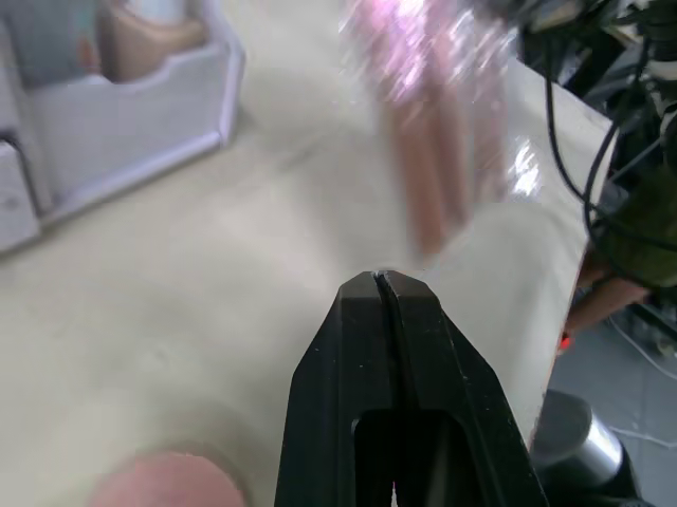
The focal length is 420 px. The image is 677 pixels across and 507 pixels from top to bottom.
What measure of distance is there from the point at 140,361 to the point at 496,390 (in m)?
0.16

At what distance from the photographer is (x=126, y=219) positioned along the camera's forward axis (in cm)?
22.4

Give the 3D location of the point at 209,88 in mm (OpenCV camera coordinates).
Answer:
(-69, -91, 231)

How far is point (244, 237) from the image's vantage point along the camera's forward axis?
24.4 cm

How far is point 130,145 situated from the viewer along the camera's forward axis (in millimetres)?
207

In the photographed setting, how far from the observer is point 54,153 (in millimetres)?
174

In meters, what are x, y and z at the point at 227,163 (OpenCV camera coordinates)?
(-0.071, -0.059, 0.278)

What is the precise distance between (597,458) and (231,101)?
422mm

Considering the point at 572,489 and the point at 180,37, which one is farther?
the point at 572,489

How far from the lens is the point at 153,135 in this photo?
0.22 meters

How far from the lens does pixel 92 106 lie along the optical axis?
0.18 meters

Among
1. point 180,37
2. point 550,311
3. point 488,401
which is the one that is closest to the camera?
point 488,401

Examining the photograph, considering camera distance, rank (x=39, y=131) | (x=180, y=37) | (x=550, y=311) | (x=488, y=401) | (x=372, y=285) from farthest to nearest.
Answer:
(x=550, y=311), (x=180, y=37), (x=39, y=131), (x=372, y=285), (x=488, y=401)

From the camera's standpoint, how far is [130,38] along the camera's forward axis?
0.20m

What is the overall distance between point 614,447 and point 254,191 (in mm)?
404

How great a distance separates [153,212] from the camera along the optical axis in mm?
234

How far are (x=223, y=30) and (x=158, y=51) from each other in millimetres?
41

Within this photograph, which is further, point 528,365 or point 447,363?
point 528,365

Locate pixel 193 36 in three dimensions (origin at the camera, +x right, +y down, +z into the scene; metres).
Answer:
(-0.075, -0.115, 0.221)

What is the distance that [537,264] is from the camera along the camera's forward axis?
0.32m

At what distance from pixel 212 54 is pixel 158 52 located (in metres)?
0.03

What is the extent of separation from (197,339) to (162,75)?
129mm

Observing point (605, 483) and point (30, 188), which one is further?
point (605, 483)
